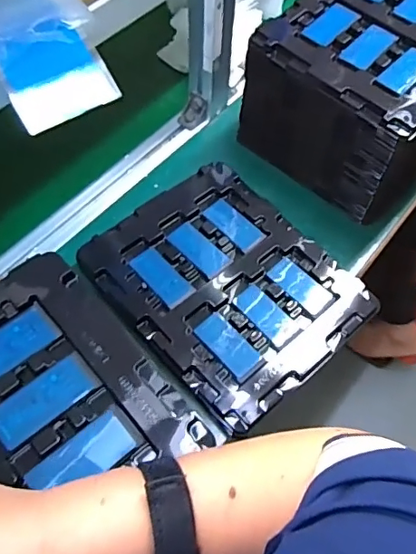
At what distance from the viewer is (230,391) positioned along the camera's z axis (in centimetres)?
52.0

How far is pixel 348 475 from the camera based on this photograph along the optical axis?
27.1 centimetres

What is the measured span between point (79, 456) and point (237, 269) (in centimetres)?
28.9

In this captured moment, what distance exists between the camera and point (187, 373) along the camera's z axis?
52.7cm

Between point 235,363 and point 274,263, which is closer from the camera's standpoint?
point 235,363

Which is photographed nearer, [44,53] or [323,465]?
[323,465]

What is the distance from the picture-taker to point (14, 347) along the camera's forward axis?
410mm

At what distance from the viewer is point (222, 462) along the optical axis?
0.980ft

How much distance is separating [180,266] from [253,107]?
241 millimetres

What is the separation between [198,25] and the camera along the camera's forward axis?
25.23 inches

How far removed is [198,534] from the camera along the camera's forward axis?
0.272m

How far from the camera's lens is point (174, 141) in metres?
0.733

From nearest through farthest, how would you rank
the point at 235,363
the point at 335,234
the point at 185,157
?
the point at 235,363 < the point at 335,234 < the point at 185,157

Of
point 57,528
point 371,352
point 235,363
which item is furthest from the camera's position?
point 371,352

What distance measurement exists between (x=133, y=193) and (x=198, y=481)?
1.475 ft

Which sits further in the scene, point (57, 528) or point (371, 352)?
point (371, 352)

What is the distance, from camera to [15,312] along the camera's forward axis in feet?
1.393

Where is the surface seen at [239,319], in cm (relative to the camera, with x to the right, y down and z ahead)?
(3.6, 4.7, 56.0)

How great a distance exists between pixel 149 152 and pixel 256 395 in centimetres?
37.6

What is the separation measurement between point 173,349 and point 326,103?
0.325 m

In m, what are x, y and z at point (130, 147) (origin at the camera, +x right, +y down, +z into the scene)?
(-0.103, -0.176, 0.716)

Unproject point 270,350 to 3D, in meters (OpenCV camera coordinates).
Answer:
(0.068, 0.080, 0.547)

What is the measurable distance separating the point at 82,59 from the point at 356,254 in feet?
1.251
